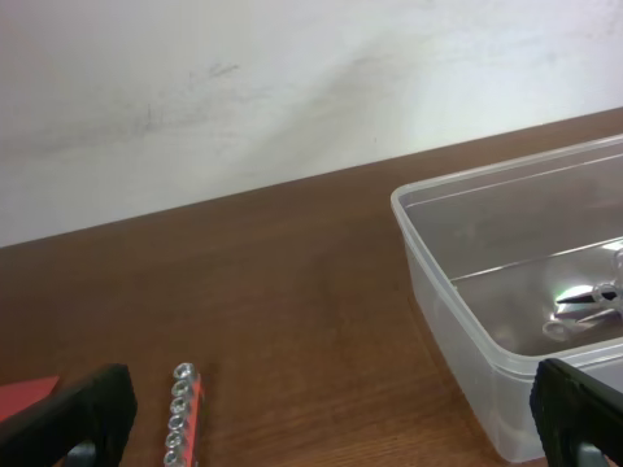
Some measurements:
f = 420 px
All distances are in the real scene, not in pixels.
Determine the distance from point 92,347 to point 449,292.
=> The estimated distance from point 449,292 to point 92,347 is 33.2 centimeters.
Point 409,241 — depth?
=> Looking through the camera, point 409,241 is about 27.1 centimeters away.
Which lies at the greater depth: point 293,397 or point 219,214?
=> Measured from the camera, the farther of point 293,397 and point 219,214 is point 219,214.
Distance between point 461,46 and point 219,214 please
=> A string stretched from point 461,46 to point 219,214 would measure 40.4 centimeters.
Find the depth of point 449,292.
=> The distance from the camera to point 449,292 is 22.6 centimeters.
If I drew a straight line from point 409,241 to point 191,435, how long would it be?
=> As the crow flies, point 409,241 to point 191,435 is 19.0 centimeters.
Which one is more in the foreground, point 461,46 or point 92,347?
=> Of the two, point 461,46 and point 92,347, the one nearest the camera is point 92,347.
